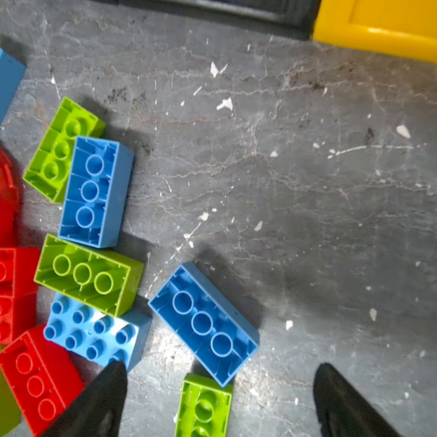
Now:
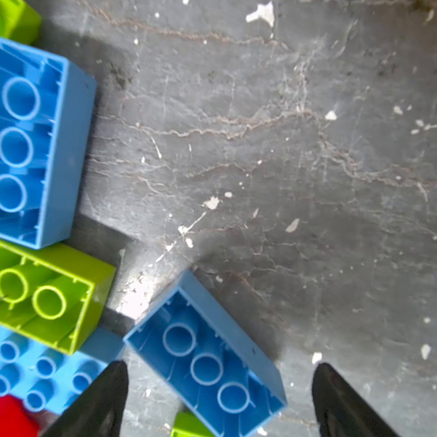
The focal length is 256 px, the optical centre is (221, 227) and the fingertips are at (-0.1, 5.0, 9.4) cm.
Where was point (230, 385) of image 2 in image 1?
[218, 335]
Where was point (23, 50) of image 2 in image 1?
[97, 141]
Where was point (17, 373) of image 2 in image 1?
[81, 336]
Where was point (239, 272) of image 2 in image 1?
[226, 262]
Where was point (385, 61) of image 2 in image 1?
[302, 118]
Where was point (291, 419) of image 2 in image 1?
[276, 379]
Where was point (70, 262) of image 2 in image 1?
[117, 257]
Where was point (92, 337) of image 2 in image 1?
[129, 313]
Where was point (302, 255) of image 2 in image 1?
[267, 246]
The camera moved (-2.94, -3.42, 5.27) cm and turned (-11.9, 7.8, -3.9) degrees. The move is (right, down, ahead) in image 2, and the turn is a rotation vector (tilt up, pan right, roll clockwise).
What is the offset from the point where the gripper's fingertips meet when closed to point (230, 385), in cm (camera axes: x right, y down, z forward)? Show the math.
In image 1: (218, 335)
Lens distortion: small
With the camera's turn undone = (218, 335) rotated by (11.9, -7.8, 3.9) degrees = (179, 276)
Parallax in y = 276 − 385 = -109 px
Pixels from centre = 276 − 227 = 49 px
Depth = (focal length × move down − pixels from centre × move ahead) / parallax = (256 × (-3.42) − 49 × 5.27) / (-109) = (-875.52 − 258.23) / (-109) = -1133.75 / (-109) = 10.4 cm
Right of the camera ≈ 0.4 cm
Down from the camera ≈ 6.0 cm
From the fingertips = (right, down, depth) − fingertips = (0.4, 6.0, 10.4) − (-0.1, 5.0, 9.4) = (0.5, 1.0, 1.0) cm
Between the fingers? maybe
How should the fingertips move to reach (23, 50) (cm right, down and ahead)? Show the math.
In image 1: (97, 141)
Lens distortion: small
With the camera's turn undone = (97, 141) rotated by (11.9, -7.8, 3.9) degrees = (43, 54)
Parallax in x = 43 − 23 = 20 px
Pixels from centre = 43 − 221 = -178 px
Depth = (focal length × move right − pixels from centre × move ahead) / parallax = (256 × (-2.94) − (-178) × 5.27) / 20 = (-752.64 − (-938.06)) / 20 = 185.42 / 20 = 9.3 cm
Right of the camera ≈ -7.1 cm
Down from the camera ≈ -6.0 cm
From the fingertips = (right, down, depth) − fingertips = (-7.1, -6.0, 9.3) − (-0.1, 5.0, 9.4) = (-7.0, -11.0, -0.1) cm
Between the fingers? no
